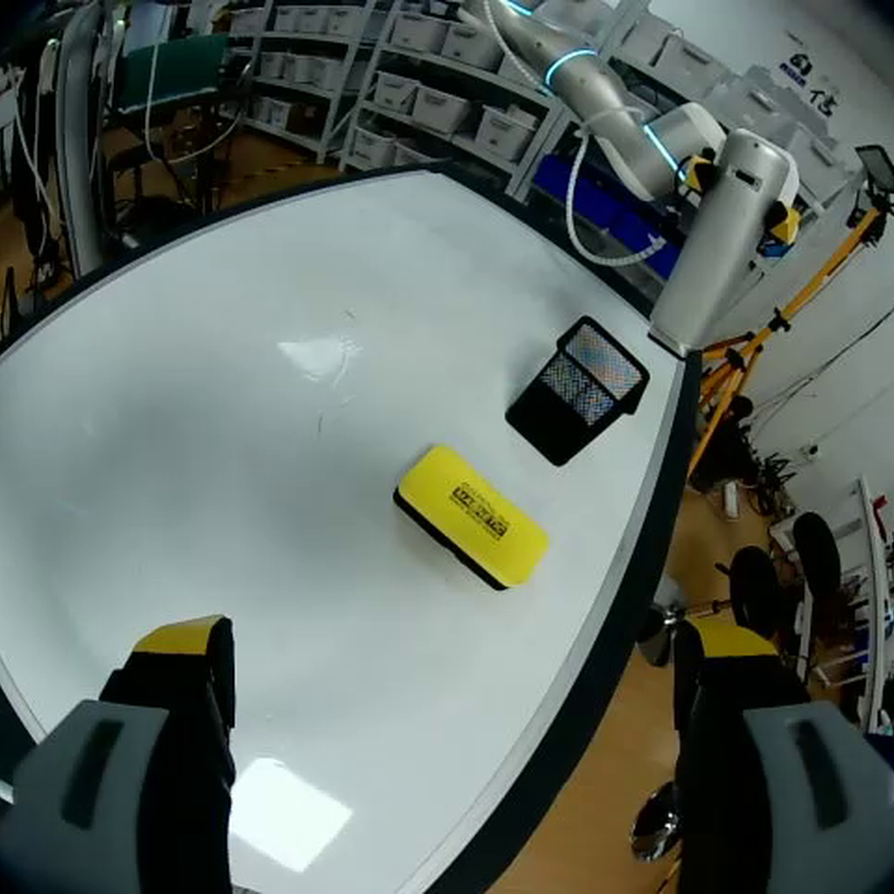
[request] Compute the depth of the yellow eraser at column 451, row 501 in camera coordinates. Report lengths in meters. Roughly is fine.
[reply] 0.27 m
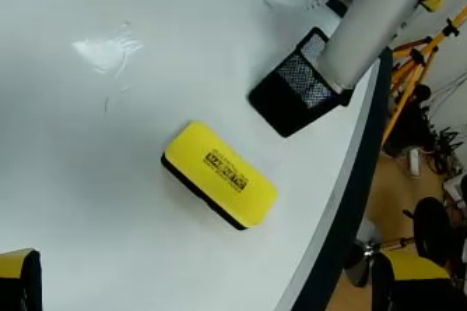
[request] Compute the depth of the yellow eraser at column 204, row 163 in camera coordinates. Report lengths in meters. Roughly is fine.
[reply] 0.27 m
